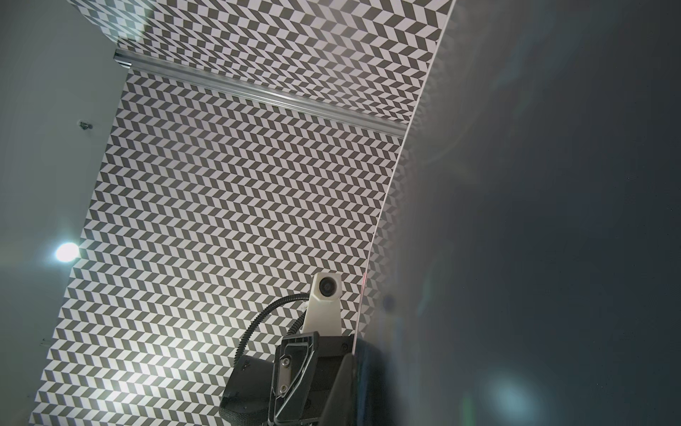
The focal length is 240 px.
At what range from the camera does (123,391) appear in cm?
63.0

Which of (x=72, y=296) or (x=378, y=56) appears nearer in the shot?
(x=378, y=56)

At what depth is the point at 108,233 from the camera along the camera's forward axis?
647mm

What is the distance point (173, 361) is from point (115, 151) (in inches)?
22.12

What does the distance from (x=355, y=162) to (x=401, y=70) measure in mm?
278

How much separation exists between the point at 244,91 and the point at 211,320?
61.1cm

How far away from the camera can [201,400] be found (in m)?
0.66

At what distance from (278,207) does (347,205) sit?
0.21m

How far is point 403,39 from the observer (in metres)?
0.45

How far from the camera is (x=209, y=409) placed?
0.66m

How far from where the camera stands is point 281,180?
714mm

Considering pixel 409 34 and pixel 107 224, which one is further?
pixel 107 224

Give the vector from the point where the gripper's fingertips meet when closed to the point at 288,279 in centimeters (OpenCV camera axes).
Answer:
(-16.8, 12.2, 60.9)

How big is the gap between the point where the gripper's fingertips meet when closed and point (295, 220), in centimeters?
63.9

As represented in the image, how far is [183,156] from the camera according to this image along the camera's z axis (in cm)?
68.2

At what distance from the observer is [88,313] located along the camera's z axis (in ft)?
2.07

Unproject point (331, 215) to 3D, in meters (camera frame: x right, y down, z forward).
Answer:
(-0.041, -0.004, 0.730)

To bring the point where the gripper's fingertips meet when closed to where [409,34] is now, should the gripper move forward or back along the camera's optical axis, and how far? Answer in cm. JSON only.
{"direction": "forward", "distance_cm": 33.6}

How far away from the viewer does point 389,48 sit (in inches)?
18.52

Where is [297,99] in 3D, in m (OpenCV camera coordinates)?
(-0.140, -0.321, 0.703)

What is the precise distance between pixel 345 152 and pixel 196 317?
614mm

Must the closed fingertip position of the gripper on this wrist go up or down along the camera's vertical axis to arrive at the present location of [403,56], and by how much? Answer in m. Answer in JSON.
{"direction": "up", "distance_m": 0.353}

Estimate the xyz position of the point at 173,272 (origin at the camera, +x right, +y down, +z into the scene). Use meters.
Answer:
(-0.477, 0.145, 0.662)

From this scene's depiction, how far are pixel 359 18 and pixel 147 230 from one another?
71.7 cm

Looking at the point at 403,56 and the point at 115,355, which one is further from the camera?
the point at 115,355
